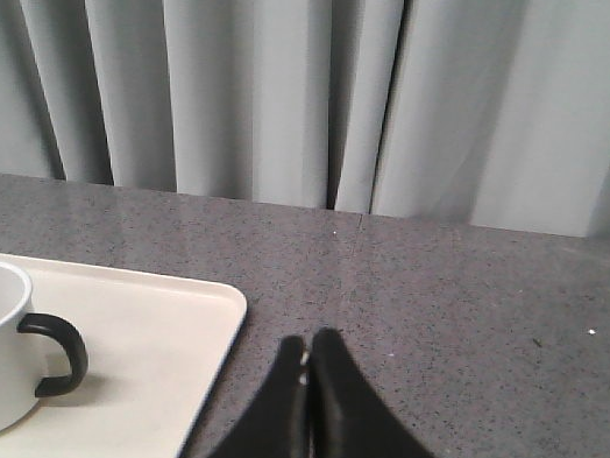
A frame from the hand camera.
Out of the surface at (381, 65) and the plate at pixel (158, 420), which one is the farther away?
=> The surface at (381, 65)
